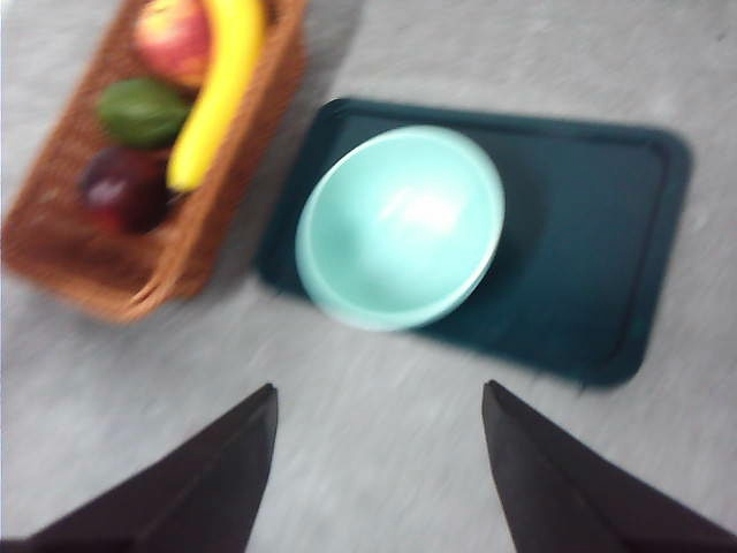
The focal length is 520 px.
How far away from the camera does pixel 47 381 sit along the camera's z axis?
429mm

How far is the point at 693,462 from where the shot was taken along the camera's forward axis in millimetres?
264

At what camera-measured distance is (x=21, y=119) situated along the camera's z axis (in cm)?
56.4

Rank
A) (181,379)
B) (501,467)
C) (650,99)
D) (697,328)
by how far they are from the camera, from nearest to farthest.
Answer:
(501,467)
(697,328)
(650,99)
(181,379)

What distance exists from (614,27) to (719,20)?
0.207 feet

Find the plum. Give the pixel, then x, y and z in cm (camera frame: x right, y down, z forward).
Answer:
(121, 184), at (-19.3, -6.8, 39.3)

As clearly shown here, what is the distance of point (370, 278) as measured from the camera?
0.340 m

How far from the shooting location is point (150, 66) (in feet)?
1.416

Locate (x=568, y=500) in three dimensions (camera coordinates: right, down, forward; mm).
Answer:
(28, 34, 78)

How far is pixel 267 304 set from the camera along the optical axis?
0.382 m

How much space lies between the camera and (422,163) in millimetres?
331

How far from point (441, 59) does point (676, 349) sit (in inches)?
10.31

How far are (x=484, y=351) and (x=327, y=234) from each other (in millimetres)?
122

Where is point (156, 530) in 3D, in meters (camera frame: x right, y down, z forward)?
(-0.030, 0.034, 0.070)

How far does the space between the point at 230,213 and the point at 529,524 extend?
35.5cm

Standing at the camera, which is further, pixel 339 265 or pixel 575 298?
pixel 339 265

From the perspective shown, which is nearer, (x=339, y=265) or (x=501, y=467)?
(x=501, y=467)

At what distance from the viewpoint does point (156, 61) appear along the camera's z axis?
0.417 m
